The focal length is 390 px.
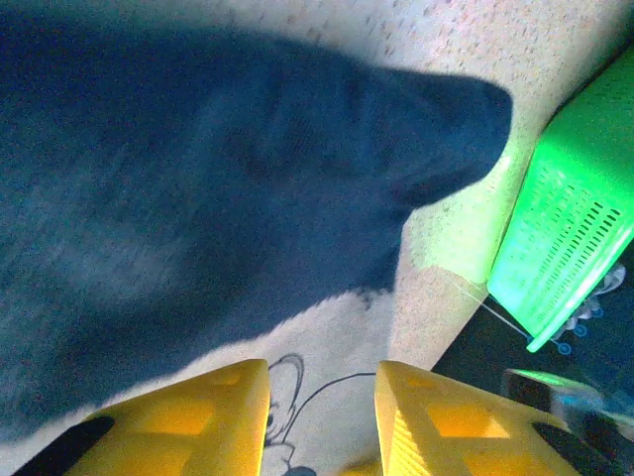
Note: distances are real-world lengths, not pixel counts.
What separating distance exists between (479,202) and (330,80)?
9.23 inches

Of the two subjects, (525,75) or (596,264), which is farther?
(596,264)

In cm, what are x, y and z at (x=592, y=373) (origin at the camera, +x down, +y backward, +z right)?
(20.4, -57.2, 41.4)

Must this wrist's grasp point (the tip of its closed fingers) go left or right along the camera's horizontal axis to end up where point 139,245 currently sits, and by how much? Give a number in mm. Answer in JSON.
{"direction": "left", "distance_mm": 52}

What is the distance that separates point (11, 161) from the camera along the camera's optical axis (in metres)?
0.08

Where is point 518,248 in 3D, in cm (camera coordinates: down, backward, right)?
(1.2, -41.5, 21.8)

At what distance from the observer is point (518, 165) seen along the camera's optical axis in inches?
13.08

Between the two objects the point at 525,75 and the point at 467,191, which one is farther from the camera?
the point at 467,191

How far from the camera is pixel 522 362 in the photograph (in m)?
0.62

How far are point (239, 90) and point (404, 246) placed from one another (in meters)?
0.18

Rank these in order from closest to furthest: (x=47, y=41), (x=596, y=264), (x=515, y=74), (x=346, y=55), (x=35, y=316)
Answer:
(x=47, y=41) → (x=35, y=316) → (x=346, y=55) → (x=515, y=74) → (x=596, y=264)

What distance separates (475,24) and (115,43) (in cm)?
15.3

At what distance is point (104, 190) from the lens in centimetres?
9.8

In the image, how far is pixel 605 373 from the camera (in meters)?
0.56

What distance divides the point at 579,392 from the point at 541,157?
222mm

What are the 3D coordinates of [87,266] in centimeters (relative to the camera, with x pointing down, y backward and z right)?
(0.8, -10.3, -6.2)

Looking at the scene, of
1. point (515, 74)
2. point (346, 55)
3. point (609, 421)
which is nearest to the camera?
point (346, 55)

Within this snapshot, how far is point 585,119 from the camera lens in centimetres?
29.8

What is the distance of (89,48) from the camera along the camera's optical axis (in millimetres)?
80

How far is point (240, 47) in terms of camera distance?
0.10 metres

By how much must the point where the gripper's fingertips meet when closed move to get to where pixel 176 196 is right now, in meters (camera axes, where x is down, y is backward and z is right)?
(-0.046, -0.017, -0.041)

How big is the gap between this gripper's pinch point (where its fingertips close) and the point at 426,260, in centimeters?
23.0

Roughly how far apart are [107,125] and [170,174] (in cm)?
2.0

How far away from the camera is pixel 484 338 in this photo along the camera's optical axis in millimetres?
660

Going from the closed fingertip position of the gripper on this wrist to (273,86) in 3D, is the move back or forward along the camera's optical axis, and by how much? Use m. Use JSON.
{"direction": "forward", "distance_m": 0.019}

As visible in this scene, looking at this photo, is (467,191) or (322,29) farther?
(467,191)
